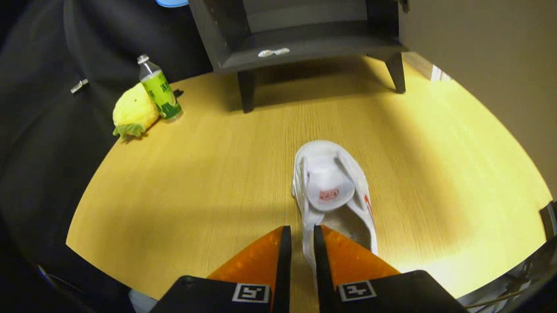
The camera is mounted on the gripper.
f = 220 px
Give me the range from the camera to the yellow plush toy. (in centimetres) I'd estimate 44.4 cm.
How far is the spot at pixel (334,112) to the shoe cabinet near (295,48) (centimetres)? About 15.4 cm apart.
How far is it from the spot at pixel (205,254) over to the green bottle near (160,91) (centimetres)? Roughly 40.3 cm.
